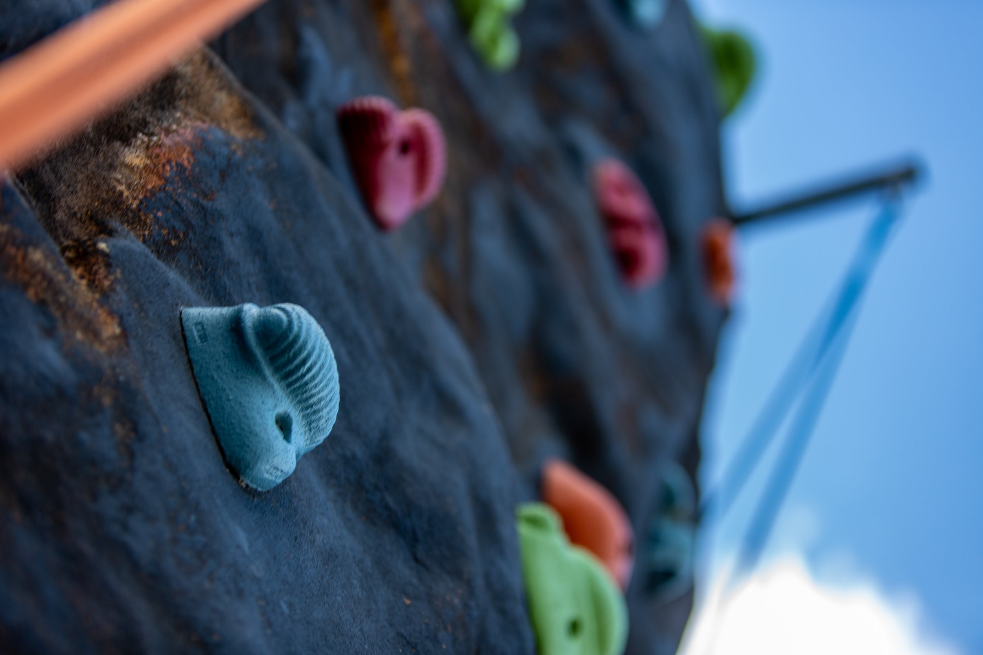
Can the hand, opened 0.2 feet, get around the pink climbing hold located at [393, 157]? Return a boolean.
False

Tell me if the teal climbing hold located at [264, 385] would slide into a 0.2 feet opening without touching the sides. Return a boolean.
False

Is it the teal climbing hold located at [264, 385] or the pink climbing hold located at [393, 157] that's farther from the camera?
I think the pink climbing hold.

I need the actual distance from the teal climbing hold located at [264, 385] to the small green hold at top located at [730, 65], not the on-screen one.
~5.1 feet

